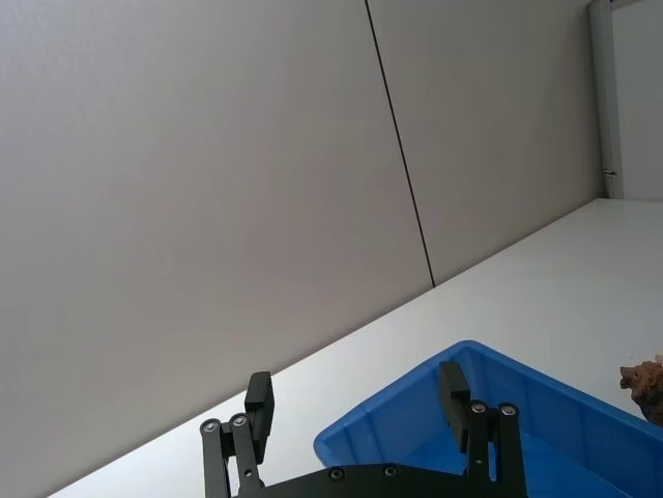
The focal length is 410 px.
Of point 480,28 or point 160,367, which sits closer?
point 160,367

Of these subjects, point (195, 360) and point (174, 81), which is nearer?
point (174, 81)

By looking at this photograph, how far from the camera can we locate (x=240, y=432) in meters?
0.154

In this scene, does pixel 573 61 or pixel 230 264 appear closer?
pixel 230 264

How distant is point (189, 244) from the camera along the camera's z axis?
1.517ft

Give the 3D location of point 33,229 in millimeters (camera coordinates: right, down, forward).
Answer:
(-290, -13, 391)

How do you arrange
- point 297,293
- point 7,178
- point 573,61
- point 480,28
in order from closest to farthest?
point 7,178
point 297,293
point 480,28
point 573,61

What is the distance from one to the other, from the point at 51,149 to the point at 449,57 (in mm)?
517

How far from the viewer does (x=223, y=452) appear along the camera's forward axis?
150 millimetres

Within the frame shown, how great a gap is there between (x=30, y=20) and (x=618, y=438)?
0.586m

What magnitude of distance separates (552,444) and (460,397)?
22.4 cm

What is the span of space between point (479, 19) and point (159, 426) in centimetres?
70.3

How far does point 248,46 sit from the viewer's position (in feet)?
1.530

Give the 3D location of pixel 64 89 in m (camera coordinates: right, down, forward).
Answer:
(-0.262, -0.149, 0.394)

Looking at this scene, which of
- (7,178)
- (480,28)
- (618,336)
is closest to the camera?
(7,178)

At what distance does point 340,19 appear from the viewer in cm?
51.2

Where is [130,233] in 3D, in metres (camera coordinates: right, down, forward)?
(-0.216, -0.010, 0.432)

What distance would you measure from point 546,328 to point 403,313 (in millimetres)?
190

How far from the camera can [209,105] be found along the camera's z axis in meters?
0.456

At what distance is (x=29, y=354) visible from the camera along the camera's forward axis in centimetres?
40.4

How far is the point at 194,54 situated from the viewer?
1.451 feet

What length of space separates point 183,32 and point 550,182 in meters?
0.634

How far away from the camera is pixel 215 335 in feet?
1.623
